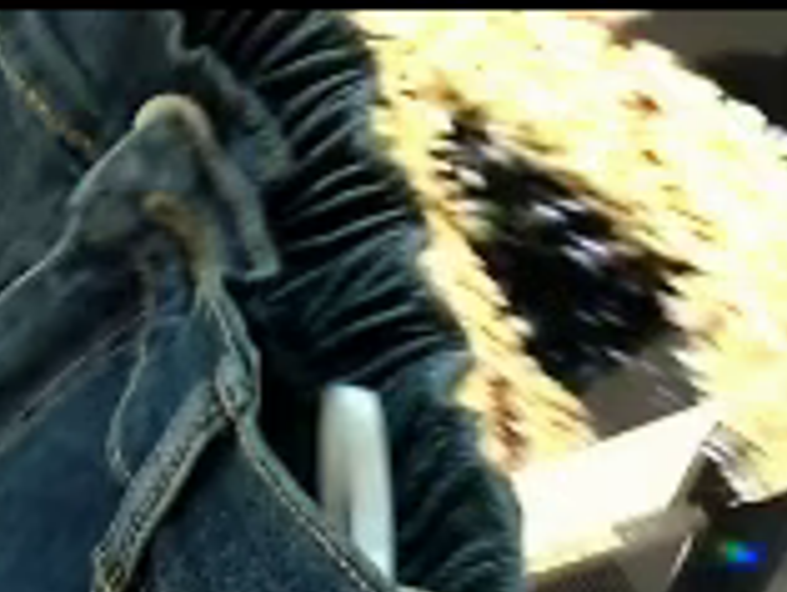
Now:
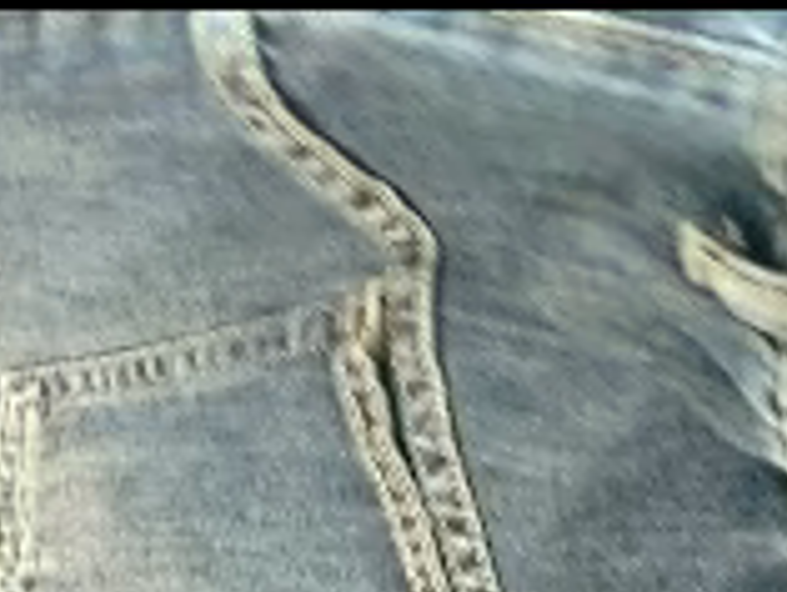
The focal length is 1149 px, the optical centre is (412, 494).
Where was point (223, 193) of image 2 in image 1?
out of view
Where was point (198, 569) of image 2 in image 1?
out of view
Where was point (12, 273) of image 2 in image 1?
out of view
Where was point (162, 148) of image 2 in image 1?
out of view
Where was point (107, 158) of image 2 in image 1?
out of view
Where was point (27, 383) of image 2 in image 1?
out of view
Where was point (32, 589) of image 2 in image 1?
out of view
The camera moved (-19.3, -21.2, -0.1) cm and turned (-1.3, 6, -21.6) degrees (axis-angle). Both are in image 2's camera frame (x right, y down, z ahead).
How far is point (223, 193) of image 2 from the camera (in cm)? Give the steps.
In image 1: out of view, so can't triangulate
Depth by eye ≈ 25.5 cm
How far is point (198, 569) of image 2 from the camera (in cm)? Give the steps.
In image 1: out of view, so can't triangulate
Depth by eye ≈ 29.9 cm
